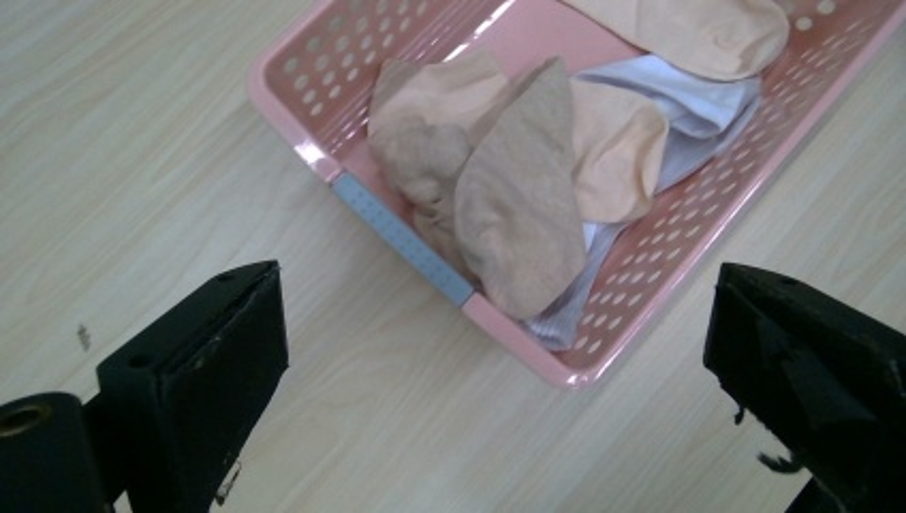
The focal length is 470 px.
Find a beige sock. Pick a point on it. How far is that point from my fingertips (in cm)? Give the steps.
Where the fingertips would meet: at (492, 287), depth ~ 11.4 cm
Beige sock: at (518, 219), depth ~ 24.6 cm
Forward = object depth - fingertip depth = 24.6 - 11.4 = 13.2 cm
Right of the fingertips ~ 2.5 cm
Down from the fingertips ~ -2.7 cm
Total distance = sqrt(forward**2 + right**2 + down**2) = sqrt(13.2**2 + 2.5**2 + (-2.7)**2) = 13.7 cm
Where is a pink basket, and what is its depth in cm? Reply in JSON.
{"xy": [313, 78], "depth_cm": 24.6}
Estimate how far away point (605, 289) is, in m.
0.263
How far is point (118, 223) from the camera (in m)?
0.281
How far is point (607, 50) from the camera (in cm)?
30.8
